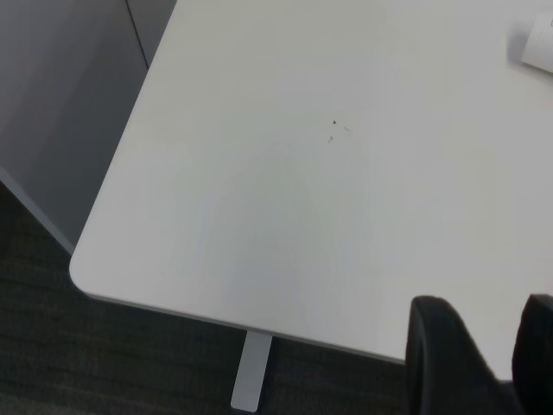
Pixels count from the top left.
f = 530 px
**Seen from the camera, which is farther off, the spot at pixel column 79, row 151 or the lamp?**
not in the image

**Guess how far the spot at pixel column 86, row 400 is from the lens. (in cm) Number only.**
127.7

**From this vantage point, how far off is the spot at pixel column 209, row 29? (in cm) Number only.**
62.6

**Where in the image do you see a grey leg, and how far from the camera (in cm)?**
column 251, row 373, 127.1 centimeters

